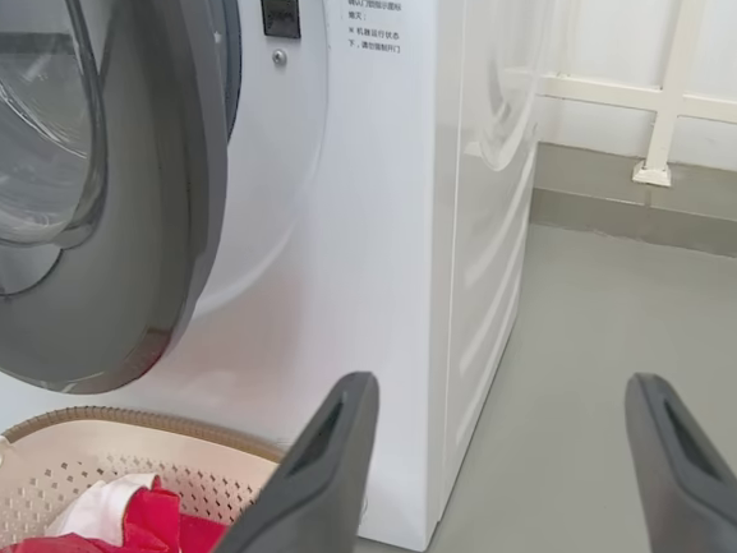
Need to know if the white washing machine seen at (379,212) is further from the camera than the spot at pixel (483,549). (Y/N) Answer: N
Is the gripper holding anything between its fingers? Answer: No, nothing
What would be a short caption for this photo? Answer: Gripper by an open washing machine
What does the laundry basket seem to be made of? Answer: Plastic
